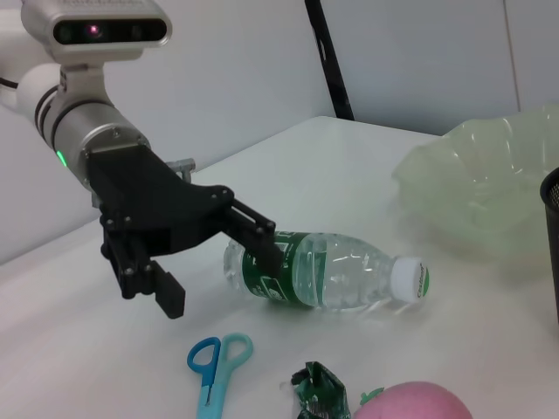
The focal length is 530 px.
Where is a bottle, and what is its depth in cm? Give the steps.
Position in the image: (330, 271)
Edges: (321, 307), (331, 234)
Span in the image = sqrt((331 - 321)^2 + (307 - 234)^2) = 74 px
Actual span: about 5.8 cm
Depth = focal length * actual span / span in the image = 530 * 5.8 / 74 = 41.5 cm
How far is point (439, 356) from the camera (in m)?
0.35
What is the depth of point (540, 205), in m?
0.46
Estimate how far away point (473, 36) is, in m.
0.59
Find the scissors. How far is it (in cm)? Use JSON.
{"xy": [216, 373], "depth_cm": 39.9}
